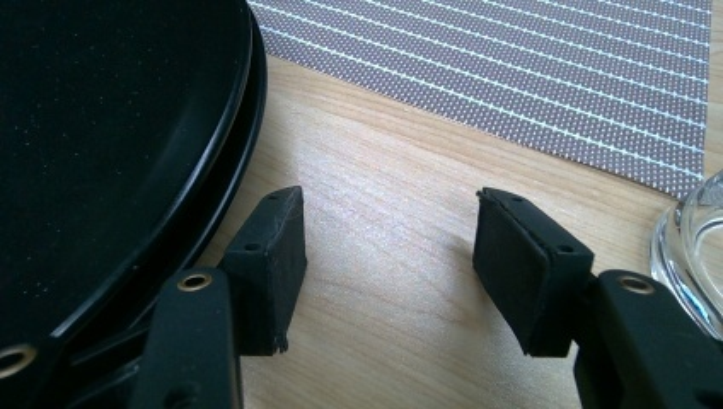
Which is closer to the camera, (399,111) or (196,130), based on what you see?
(196,130)

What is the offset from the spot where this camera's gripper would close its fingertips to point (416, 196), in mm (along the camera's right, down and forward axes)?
(9, -9, 7)

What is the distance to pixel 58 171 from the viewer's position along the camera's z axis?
10.3 centimetres

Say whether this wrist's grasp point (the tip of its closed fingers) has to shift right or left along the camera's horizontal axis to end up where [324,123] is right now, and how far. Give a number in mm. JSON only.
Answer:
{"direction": "left", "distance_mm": 22}

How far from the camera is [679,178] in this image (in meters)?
0.124

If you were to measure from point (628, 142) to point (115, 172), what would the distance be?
16.5cm

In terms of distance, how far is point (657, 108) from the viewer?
13.9 centimetres

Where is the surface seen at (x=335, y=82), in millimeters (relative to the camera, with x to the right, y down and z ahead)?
(-10, -48, 145)

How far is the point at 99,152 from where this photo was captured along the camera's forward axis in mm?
104

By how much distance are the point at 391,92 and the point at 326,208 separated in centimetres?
5.5

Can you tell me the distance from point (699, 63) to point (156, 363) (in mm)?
210

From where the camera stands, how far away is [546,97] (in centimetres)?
14.1

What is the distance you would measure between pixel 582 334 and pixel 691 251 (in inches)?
2.70

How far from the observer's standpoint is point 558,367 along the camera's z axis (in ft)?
0.312

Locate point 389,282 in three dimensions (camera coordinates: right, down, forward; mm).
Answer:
(8, 22, 106)

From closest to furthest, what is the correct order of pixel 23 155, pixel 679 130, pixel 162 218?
pixel 162 218 → pixel 23 155 → pixel 679 130

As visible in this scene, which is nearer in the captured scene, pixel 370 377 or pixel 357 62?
pixel 370 377

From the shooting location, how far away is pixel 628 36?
6.27 inches

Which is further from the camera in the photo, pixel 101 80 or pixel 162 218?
pixel 101 80

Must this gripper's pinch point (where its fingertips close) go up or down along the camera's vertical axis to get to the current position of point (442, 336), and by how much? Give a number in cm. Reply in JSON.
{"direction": "down", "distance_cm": 2.9}

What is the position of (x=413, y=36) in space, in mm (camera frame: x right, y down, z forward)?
(23, -72, 158)

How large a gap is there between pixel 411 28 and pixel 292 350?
0.138 meters

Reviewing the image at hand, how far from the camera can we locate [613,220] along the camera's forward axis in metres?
0.116

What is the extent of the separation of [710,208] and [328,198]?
118 mm

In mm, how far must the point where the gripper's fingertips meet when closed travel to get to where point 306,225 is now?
26

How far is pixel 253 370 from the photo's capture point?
0.095 metres

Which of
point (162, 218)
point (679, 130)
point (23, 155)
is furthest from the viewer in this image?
point (679, 130)
